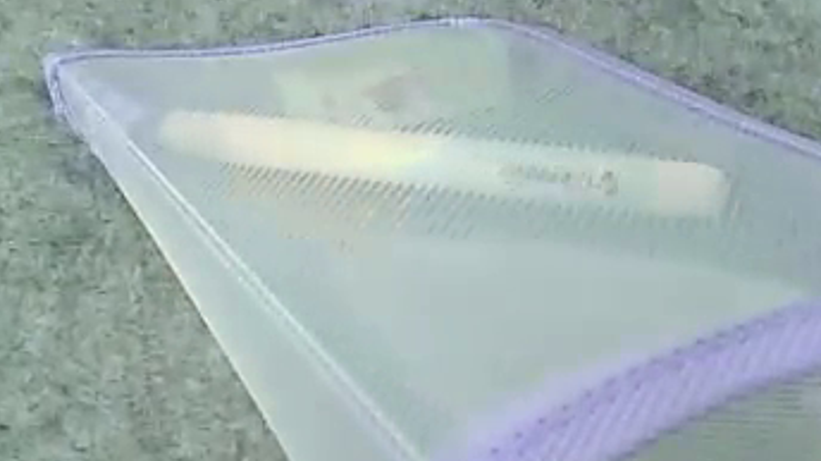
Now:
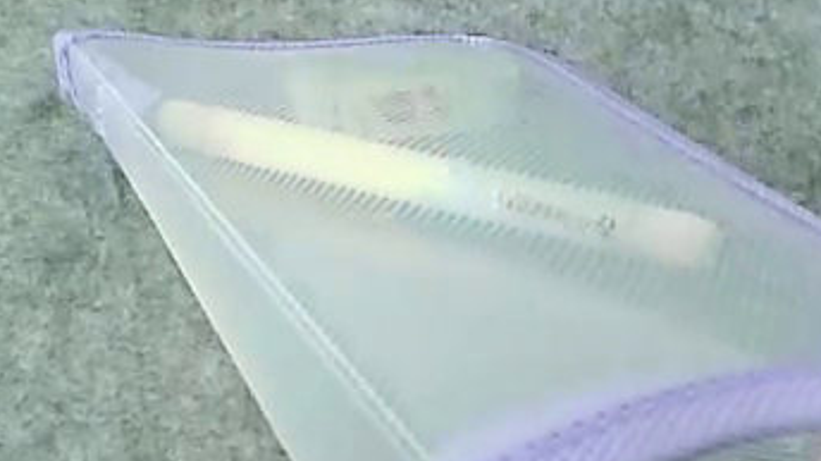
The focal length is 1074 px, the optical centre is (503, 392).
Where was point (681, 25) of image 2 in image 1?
[687, 9]
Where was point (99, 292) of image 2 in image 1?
[105, 275]
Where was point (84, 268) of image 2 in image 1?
[91, 251]
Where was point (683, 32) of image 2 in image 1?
[689, 16]
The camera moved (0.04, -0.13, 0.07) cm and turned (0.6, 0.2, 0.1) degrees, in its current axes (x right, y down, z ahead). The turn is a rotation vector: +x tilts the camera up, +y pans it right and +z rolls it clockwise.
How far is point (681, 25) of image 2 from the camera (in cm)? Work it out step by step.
In image 1: (687, 9)
Lens distortion: small
Corrected for the turn = (687, 9) rotated by (-0.6, -0.2, -0.1) degrees = (682, 22)
Shift in y = 22 - 25 = -3 px, too small to triangulate
Depth by eye ≈ 32.8 cm
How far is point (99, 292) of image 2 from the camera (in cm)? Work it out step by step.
In image 1: (105, 275)
Lens distortion: small
Corrected for the turn = (105, 275) rotated by (-0.6, -0.2, -0.1) degrees = (101, 287)
Shift in y = 287 - 292 = -5 px, too small to triangulate
Depth by eye ≈ 28.0 cm
